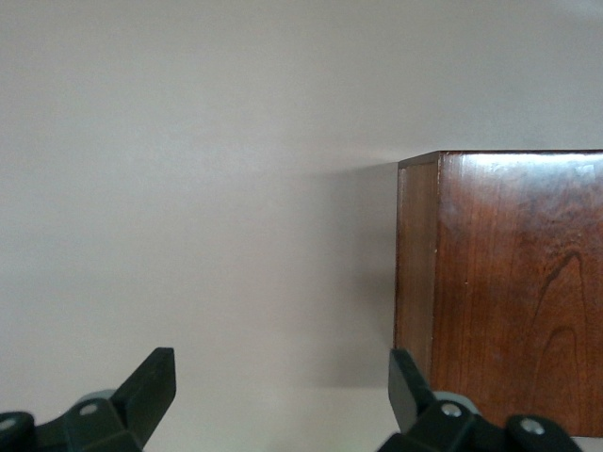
Input: Range to point 234,402 (cm)?
Output: 68.0 centimeters
Input: How far from point 552,139 is point 548,290 (cm)?
Output: 31.5 centimeters
Input: When you look at this photo, can you tell me which of the two, point 563,380 or point 552,139, is positioned farther away from the camera that took it?
Output: point 552,139
